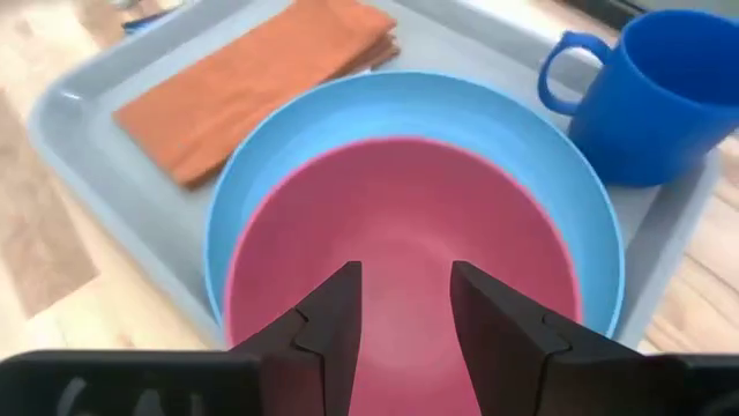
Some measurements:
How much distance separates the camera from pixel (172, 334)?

234 mm

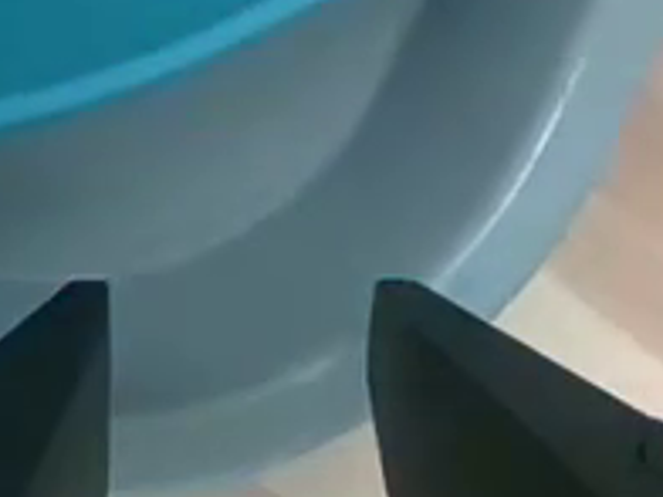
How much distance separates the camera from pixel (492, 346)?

94 mm

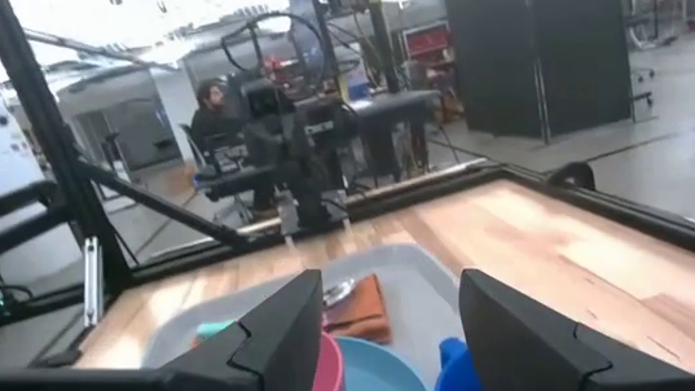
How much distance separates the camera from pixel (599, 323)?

357 mm

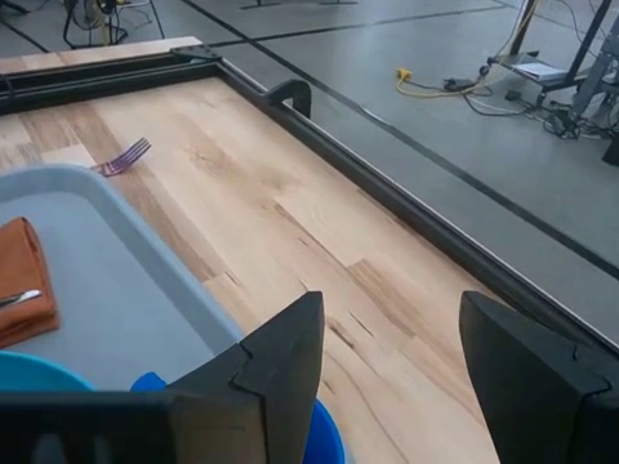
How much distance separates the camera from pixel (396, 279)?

386 mm

